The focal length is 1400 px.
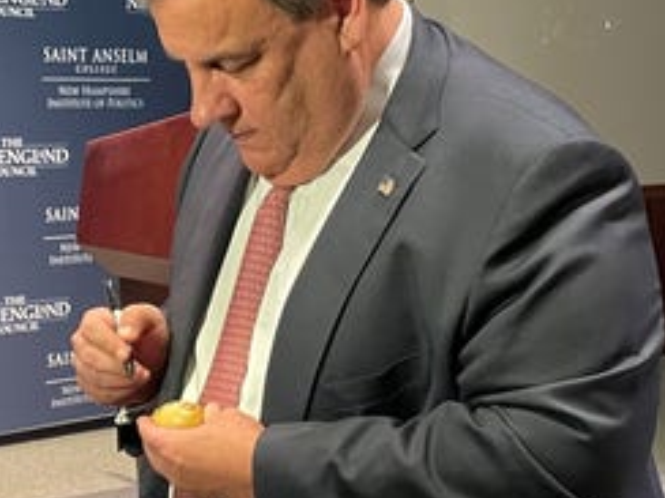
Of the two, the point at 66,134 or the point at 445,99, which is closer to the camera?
the point at 445,99

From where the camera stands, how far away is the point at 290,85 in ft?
3.87

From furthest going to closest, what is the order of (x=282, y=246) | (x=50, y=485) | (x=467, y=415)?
(x=50, y=485), (x=282, y=246), (x=467, y=415)

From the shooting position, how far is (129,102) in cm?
438

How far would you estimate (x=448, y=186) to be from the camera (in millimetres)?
1156

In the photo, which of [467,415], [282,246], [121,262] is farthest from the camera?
[121,262]

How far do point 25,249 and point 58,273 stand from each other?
0.14m

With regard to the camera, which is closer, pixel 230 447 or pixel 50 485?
pixel 230 447

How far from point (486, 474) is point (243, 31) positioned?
15.8 inches

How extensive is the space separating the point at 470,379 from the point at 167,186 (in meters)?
1.71

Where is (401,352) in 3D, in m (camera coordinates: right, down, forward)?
(0.06, 0.08, 1.15)

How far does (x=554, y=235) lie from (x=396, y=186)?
139 millimetres

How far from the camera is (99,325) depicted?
1.37 meters

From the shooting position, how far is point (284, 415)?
1.18 metres

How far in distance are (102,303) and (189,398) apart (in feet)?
9.80

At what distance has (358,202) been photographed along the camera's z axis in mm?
1182

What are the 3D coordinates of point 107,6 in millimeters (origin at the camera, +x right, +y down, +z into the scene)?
(-696, -752, 4299)

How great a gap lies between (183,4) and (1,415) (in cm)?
329

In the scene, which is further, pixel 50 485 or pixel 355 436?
pixel 50 485

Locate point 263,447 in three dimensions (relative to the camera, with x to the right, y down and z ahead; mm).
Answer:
(-55, 157, 1109)

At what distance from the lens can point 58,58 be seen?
4.20 meters

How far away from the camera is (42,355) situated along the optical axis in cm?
428

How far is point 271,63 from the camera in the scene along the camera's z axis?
3.80ft
